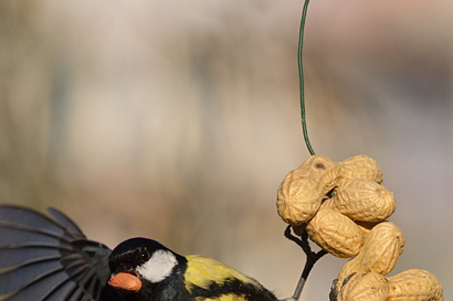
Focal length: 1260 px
**Question:** How far is the string of peanuts from me, looking through this camera?
A: 455 mm
B: 229 mm
**Answer:** A: 455 mm

**Question:** Distance of the string of peanuts seen at column 371, row 256 relative to the peanut shell seen at column 377, row 251? No need to be exact.
**Answer:** 3 mm.

**Question:** For my lab report, what is the width of the peanut shell seen at column 377, row 251? No need to be exact.
**Answer:** 15 mm.

